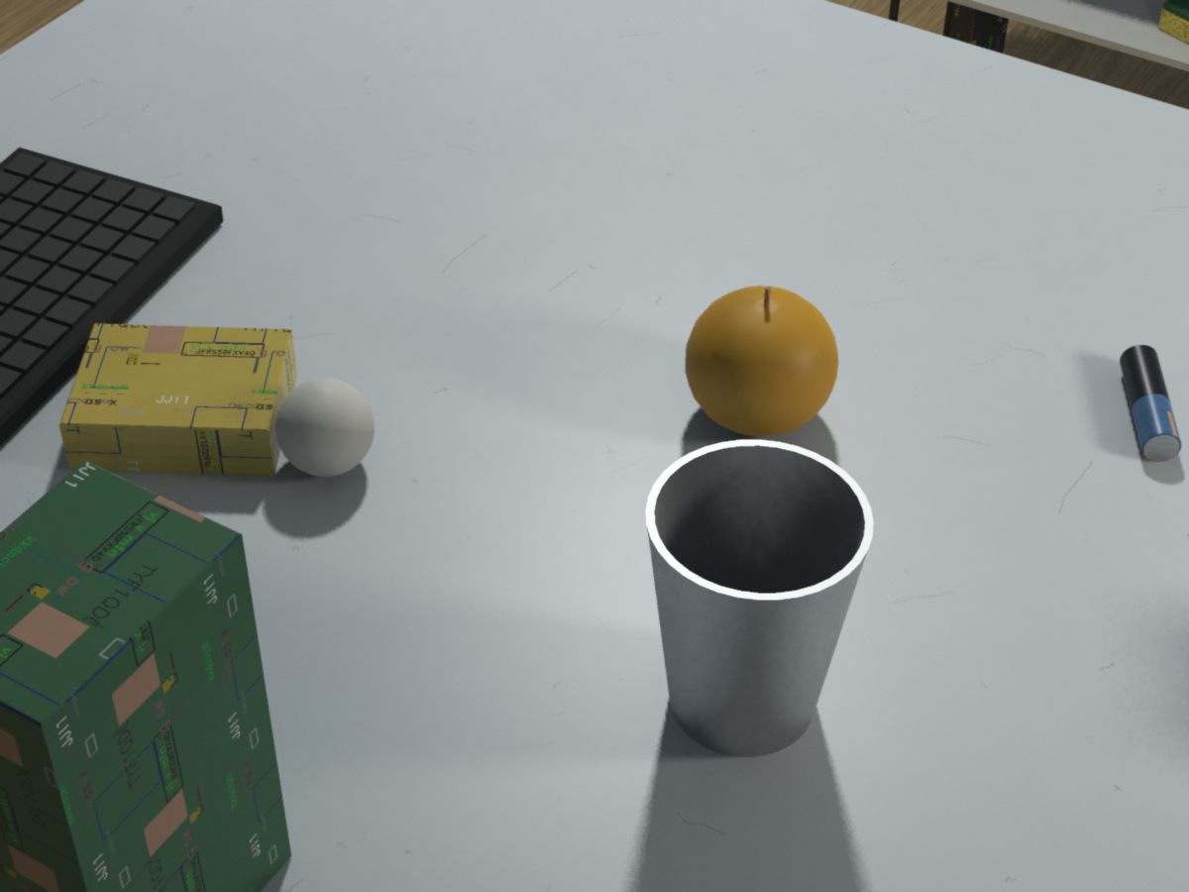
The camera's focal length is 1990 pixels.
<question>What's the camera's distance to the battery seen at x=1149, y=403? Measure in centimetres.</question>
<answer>93.8 cm.</answer>
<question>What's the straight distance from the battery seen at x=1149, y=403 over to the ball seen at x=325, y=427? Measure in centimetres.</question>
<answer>38.6 cm.</answer>
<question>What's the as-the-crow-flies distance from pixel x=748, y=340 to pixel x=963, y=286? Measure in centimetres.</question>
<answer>18.2 cm.</answer>
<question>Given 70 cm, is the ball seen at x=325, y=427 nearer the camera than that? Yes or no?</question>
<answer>No.</answer>
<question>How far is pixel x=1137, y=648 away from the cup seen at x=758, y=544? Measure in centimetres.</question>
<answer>17.6 cm.</answer>
